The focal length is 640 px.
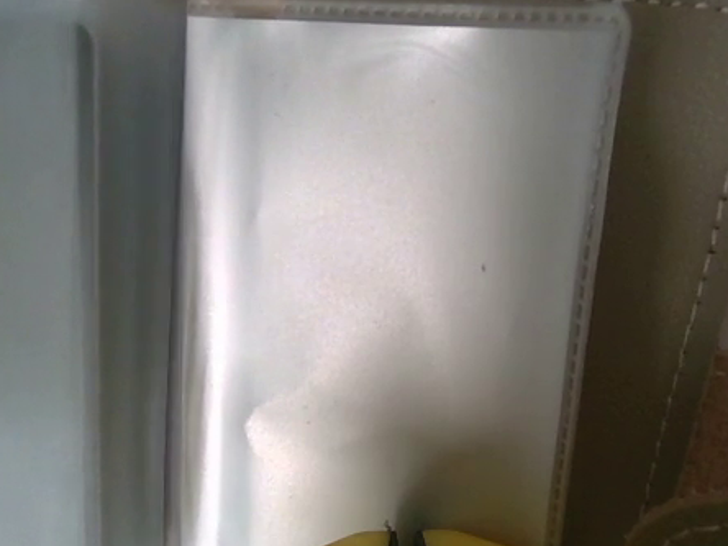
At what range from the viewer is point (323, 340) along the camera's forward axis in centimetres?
8.7

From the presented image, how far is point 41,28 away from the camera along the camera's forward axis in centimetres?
8.7

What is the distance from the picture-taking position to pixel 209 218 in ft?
0.290

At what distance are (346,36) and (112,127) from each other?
0.033 m

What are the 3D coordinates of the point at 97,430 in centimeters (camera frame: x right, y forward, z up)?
(-3.9, 9.4, -2.3)

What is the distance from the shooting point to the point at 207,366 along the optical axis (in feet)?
0.306

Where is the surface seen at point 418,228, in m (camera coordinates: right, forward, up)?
(0.007, 0.079, 0.005)

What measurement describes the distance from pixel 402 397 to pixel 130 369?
0.040 metres

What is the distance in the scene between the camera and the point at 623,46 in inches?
2.91

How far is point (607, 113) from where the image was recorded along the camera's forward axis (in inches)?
2.91

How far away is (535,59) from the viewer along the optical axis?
0.074 metres

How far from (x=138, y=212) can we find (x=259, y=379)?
1.12 inches

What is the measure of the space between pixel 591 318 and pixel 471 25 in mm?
38

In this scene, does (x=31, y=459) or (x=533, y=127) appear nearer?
(x=533, y=127)

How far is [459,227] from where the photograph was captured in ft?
0.255

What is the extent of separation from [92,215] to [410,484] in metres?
0.057

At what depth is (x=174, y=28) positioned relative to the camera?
88mm

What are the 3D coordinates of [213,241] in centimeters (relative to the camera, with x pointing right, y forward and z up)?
(-2.0, 8.9, 0.4)

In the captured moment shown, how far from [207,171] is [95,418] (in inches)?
1.55

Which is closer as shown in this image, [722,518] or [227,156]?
[722,518]
